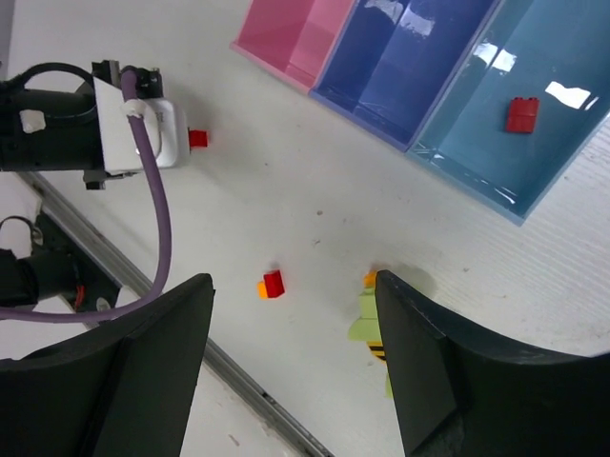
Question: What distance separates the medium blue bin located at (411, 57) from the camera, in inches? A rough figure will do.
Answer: approximately 11 inches

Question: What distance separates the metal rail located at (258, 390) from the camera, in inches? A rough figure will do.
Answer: approximately 16 inches

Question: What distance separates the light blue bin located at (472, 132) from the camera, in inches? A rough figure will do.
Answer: approximately 10 inches

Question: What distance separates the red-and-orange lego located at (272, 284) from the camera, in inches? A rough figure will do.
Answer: approximately 14 inches

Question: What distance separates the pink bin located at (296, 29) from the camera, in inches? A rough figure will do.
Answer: approximately 12 inches

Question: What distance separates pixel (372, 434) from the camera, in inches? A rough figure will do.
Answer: approximately 14 inches

